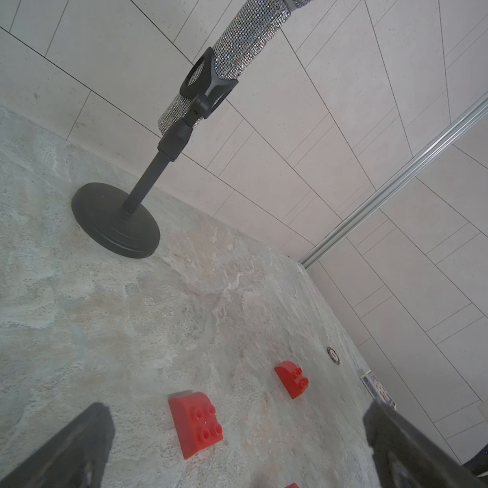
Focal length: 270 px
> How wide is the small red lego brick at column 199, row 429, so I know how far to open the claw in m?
0.033 m
